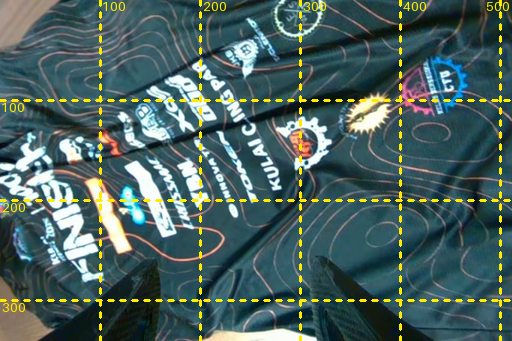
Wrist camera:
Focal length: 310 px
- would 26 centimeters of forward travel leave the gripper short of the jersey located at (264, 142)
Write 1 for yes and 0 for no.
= 0
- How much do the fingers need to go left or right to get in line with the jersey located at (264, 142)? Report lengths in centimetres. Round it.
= right by 3
